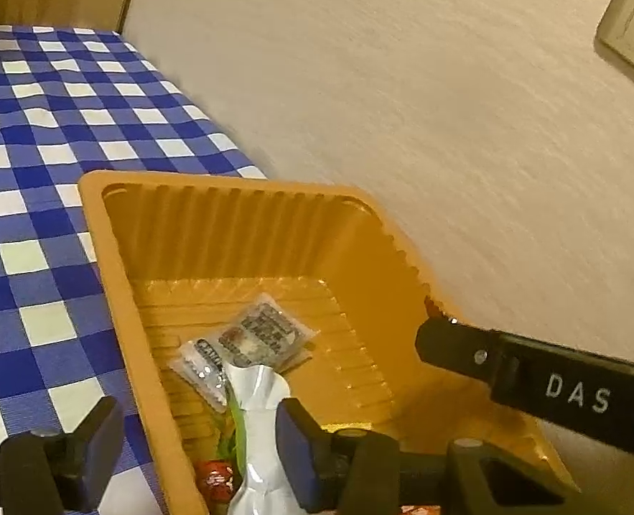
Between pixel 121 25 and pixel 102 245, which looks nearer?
pixel 102 245

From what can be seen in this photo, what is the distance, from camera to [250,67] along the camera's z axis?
0.49m

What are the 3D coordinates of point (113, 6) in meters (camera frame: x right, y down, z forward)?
(-0.247, -0.329, 0.602)

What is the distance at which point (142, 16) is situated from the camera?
59.7 cm

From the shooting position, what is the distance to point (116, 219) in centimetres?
29.2

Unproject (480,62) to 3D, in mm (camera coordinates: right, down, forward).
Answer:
(115, -130, 335)

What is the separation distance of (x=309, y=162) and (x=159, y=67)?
264mm

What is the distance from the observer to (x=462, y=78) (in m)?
0.35

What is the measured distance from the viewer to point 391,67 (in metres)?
0.38

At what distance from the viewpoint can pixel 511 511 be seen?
0.233 ft

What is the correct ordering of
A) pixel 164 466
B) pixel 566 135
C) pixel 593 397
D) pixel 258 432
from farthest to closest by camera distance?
pixel 566 135
pixel 258 432
pixel 164 466
pixel 593 397

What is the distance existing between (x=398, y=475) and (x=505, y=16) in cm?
32.1

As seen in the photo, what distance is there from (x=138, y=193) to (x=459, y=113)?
22.0 centimetres

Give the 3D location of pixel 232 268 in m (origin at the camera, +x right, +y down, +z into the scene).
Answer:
(-0.057, 0.008, 0.359)

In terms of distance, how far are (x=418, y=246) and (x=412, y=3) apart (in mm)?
179

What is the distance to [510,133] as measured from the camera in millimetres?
331

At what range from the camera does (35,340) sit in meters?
0.26

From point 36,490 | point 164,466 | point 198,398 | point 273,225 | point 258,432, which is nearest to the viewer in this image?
point 36,490

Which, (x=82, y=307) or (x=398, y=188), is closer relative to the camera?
(x=82, y=307)

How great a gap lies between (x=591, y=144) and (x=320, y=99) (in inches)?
8.97

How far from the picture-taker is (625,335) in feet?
0.96

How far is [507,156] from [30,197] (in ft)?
1.07

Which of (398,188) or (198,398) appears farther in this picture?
(398,188)
